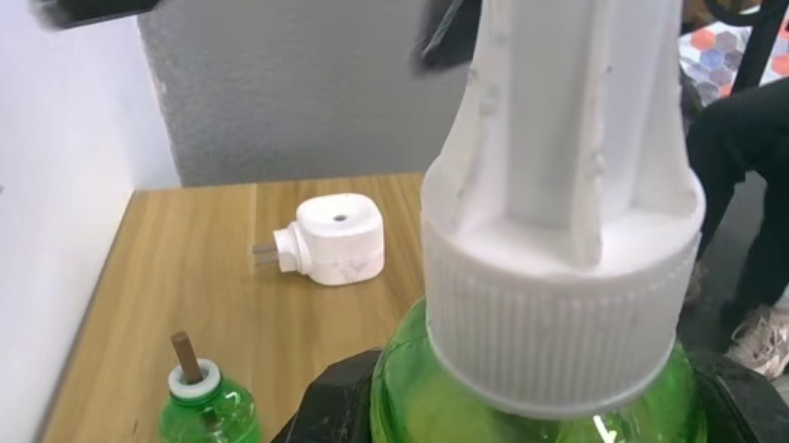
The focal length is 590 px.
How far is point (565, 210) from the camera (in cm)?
5.6
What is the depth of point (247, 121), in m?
0.622
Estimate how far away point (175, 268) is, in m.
0.403
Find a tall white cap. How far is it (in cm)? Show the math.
Location: (565, 195)
Opposite edges: (424, 187), (698, 187)
Apparent size = 698 - 424 = 274 px
Real size ~ 2.7 cm
Depth = focal length * real size / apparent size = 590 * 2.7 / 274 = 5.8 cm
